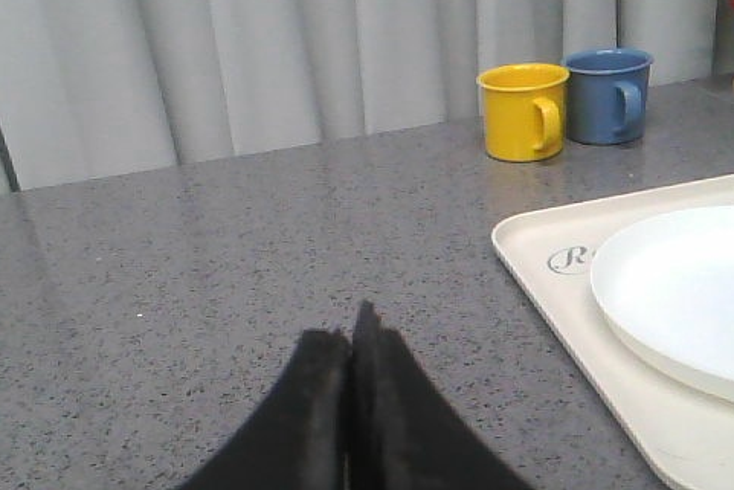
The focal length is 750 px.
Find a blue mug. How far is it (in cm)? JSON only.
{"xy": [608, 78], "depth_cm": 62.7}
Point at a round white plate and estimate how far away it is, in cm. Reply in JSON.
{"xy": [721, 293], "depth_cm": 42.2}
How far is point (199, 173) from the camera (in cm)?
72.6
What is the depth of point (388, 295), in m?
0.474
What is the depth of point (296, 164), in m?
0.715
